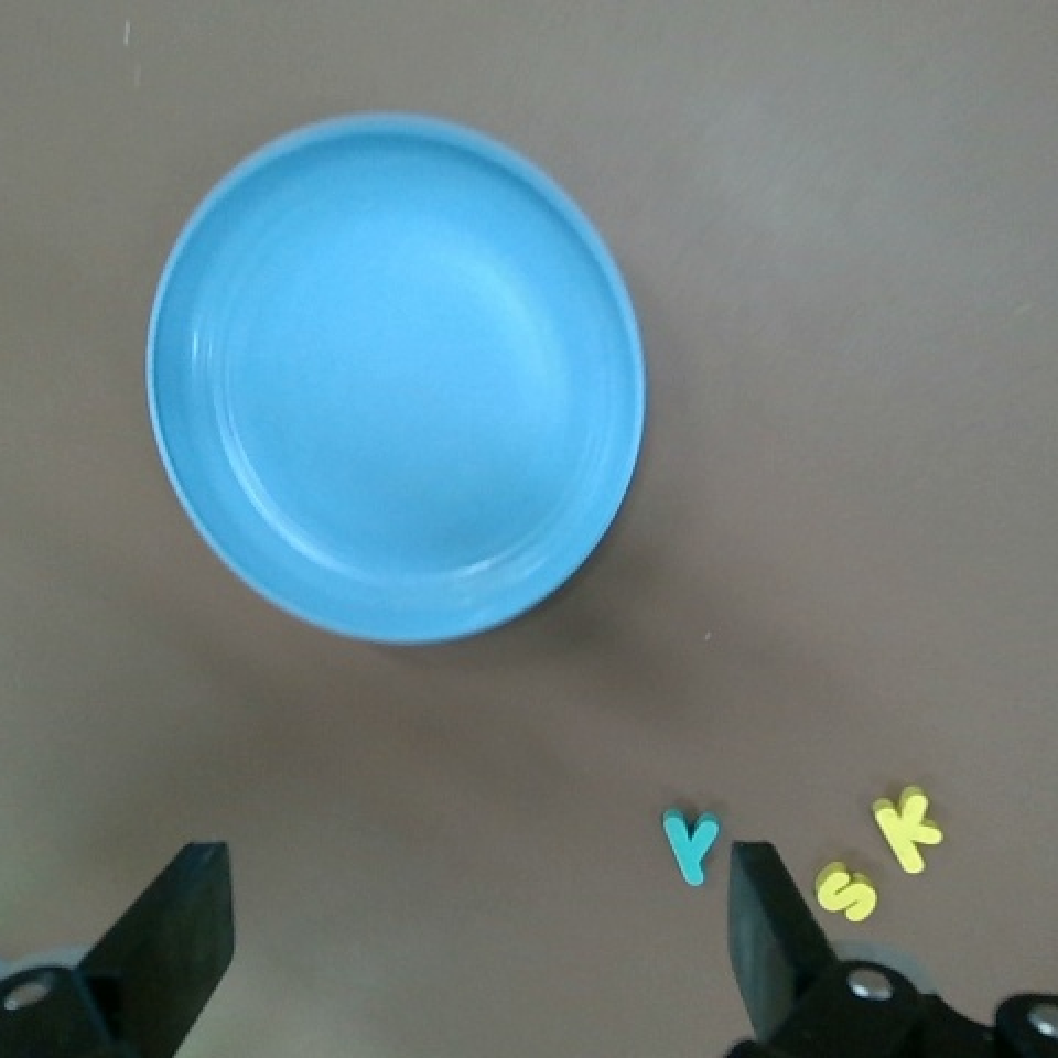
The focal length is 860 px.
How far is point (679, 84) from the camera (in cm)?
30.9
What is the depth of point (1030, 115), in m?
0.294
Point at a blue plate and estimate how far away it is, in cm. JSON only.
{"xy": [400, 391], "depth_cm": 34.7}
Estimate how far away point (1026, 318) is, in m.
0.309
